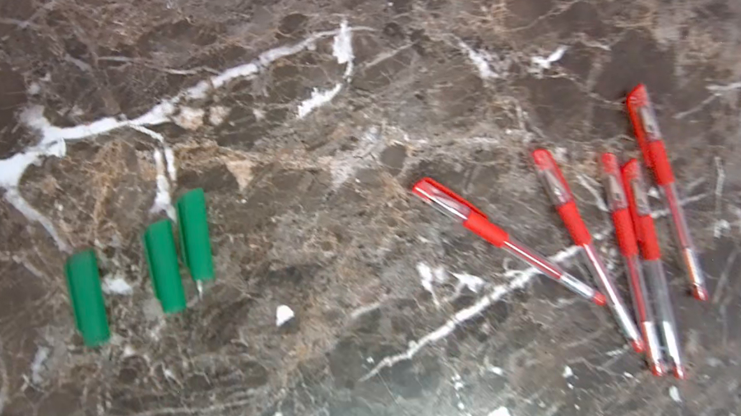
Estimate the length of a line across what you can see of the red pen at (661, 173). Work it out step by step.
Physical size: about 15.0 cm
Edge pixels: (633, 89), (704, 300)
Size in pixels = sqrt((704 - 633)^2 + (300 - 89)^2) = 223 px
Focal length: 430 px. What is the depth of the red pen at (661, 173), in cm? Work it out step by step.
Depth = focal length * physical size / size in pixels = 430 * 15.0 / 223 = 28.9 cm
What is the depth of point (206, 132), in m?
0.22
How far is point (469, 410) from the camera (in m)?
0.27
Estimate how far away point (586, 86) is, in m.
0.28
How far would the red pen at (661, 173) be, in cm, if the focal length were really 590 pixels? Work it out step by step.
Depth = focal length * physical size / size in pixels = 590 * 15.0 / 223 = 39.7 cm
